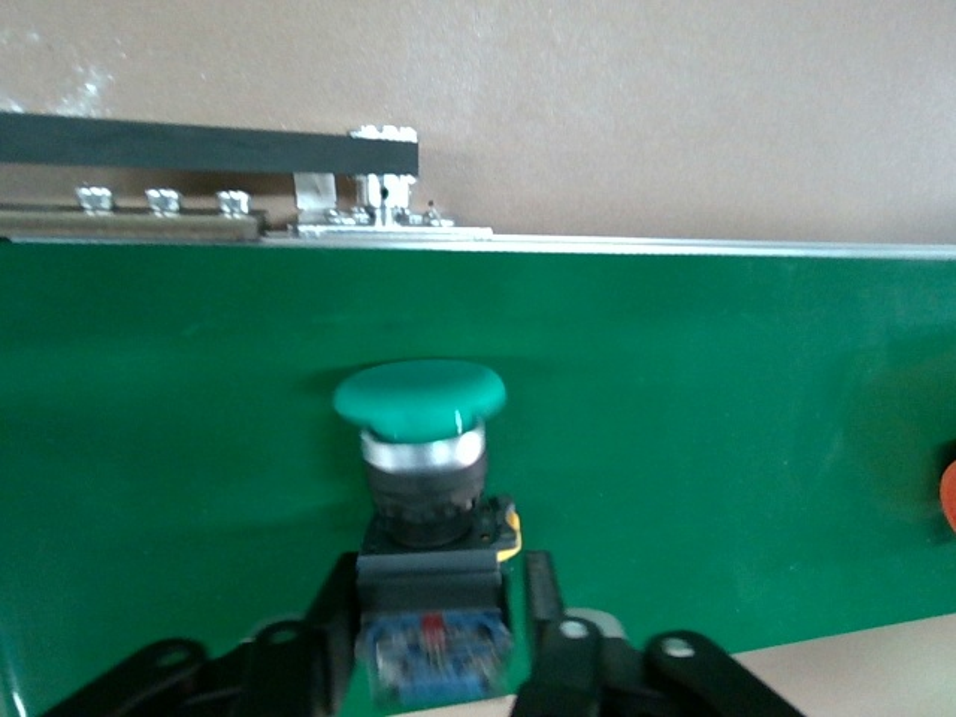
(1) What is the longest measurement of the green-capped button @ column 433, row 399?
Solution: 1.6 inches.
